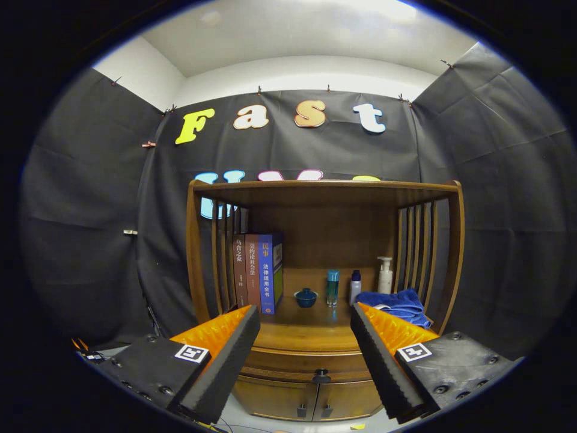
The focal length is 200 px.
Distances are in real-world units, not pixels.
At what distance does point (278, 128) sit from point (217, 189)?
100.1cm

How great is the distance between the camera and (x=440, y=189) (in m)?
0.30

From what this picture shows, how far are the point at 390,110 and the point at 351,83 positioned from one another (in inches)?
18.04

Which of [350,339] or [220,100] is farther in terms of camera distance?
[220,100]

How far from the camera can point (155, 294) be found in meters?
1.01

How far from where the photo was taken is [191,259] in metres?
0.33

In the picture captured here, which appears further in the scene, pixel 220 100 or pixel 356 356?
pixel 220 100

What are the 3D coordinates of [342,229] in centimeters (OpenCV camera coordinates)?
(18.4, 5.0, 64.7)

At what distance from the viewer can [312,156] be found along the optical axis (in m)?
1.13

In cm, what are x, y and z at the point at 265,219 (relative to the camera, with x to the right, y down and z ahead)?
(-8.1, 1.3, 69.7)

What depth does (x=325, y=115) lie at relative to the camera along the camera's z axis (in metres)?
1.17

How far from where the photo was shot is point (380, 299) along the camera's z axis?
1.316ft

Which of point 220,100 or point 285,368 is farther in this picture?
point 220,100

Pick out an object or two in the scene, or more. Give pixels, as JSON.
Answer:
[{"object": "cabinet", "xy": [308, 384]}]

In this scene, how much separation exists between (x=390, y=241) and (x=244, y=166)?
932 mm

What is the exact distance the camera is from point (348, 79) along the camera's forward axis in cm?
123.2

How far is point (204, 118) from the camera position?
47.75 inches

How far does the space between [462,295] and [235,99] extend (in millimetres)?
2074
